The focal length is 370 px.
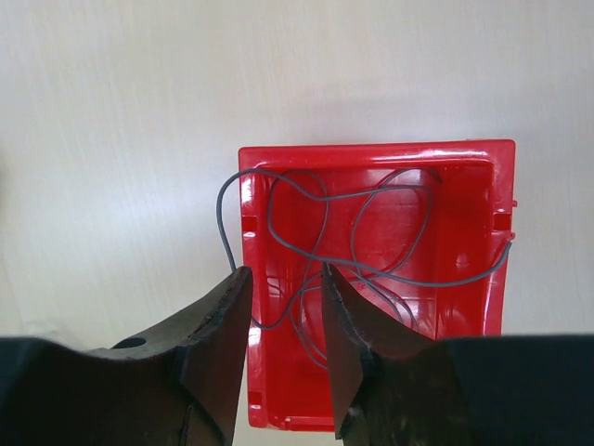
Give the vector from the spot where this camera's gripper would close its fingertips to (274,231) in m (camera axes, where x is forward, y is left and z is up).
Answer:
(0.044, 0.008, 0.016)

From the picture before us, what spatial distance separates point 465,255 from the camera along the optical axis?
18.8cm

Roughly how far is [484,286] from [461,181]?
0.06 metres

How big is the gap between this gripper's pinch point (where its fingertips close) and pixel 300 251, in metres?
0.09

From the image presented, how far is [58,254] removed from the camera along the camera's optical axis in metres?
0.27

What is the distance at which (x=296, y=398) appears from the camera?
9.12 inches

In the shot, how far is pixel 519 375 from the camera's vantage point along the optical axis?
3.2 cm

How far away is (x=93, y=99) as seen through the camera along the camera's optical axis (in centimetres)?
24.9

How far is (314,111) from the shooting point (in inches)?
9.27

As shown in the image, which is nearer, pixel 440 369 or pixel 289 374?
pixel 440 369

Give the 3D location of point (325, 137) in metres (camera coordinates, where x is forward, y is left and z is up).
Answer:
(0.237, -0.017, 0.057)

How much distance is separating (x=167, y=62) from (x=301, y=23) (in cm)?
9.1

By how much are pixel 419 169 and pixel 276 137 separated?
9.4 cm

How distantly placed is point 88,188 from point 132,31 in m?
0.11

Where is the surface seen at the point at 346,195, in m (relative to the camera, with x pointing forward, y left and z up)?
(0.235, -0.031, 0.019)

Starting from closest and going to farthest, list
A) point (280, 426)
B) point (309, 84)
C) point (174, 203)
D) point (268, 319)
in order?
point (268, 319) → point (280, 426) → point (309, 84) → point (174, 203)

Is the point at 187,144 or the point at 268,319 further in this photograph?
the point at 187,144

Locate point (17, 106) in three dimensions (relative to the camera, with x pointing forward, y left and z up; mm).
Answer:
(256, 199, 84)

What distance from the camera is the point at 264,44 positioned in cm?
23.2

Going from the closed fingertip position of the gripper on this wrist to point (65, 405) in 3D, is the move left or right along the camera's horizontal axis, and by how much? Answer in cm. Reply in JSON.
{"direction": "left", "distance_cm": 1.8}

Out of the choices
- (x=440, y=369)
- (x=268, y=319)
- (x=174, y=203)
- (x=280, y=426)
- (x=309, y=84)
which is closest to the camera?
(x=440, y=369)

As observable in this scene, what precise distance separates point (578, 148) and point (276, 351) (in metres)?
0.22

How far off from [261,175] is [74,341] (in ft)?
0.74

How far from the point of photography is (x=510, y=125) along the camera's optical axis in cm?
22.5

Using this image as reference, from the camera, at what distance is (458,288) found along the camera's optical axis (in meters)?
0.20

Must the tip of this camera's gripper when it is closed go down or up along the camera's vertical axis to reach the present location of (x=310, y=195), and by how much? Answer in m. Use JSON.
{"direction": "up", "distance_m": 0.039}
